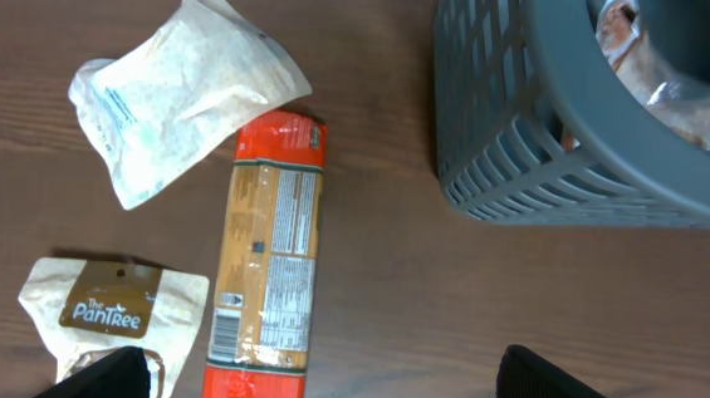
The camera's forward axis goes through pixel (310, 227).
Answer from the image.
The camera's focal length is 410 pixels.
**Question:** Relative to the camera, where is the orange pack? Axes are x right, y down, z forward; units are mm.
**Answer:** (-35, 40, 358)

